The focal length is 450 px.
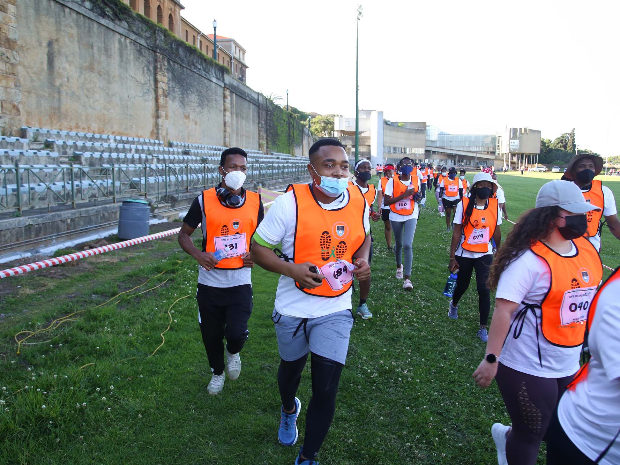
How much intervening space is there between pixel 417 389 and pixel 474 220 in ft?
7.79

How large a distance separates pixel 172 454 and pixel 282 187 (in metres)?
24.7

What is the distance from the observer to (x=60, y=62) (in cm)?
1782

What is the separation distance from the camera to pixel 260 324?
5.89 metres

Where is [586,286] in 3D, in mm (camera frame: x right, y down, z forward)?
(1692, 333, 2739)

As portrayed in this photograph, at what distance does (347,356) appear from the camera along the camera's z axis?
4995 millimetres

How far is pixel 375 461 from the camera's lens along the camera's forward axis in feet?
10.7

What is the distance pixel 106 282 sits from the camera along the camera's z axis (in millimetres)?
7445

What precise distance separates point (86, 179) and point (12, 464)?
9999 mm

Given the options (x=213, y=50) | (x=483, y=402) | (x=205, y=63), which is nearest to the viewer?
(x=483, y=402)

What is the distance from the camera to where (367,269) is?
3.09 meters

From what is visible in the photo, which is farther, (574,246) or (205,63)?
(205,63)

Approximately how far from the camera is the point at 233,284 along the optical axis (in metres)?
4.09

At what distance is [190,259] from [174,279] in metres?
1.27

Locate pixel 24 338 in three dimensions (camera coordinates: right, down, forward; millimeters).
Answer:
(-3174, 1176, 4938)

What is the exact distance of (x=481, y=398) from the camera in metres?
4.17

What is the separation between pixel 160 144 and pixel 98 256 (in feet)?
54.4

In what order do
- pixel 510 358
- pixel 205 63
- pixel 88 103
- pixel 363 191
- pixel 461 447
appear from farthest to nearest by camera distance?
1. pixel 205 63
2. pixel 88 103
3. pixel 363 191
4. pixel 461 447
5. pixel 510 358

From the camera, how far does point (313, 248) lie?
3.03 meters

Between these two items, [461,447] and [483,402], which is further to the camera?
[483,402]

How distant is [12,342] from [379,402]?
12.9 feet

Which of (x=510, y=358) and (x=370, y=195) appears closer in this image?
(x=510, y=358)

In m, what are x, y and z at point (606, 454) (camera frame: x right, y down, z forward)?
(1.22, 0.91, 1.84)
